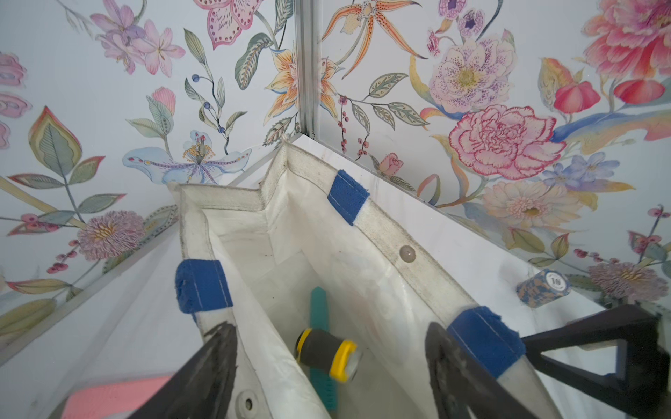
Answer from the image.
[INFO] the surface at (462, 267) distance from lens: 17.1 inches
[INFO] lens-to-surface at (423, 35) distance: 15.0 inches
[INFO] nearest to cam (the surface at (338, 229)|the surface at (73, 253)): the surface at (338, 229)
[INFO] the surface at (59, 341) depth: 12.9 inches
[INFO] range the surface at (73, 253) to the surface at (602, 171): 31.5 inches
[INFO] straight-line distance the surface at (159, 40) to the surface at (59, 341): 16.4 inches
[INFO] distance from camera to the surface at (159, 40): 12.9 inches
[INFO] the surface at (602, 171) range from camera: 13.5 inches
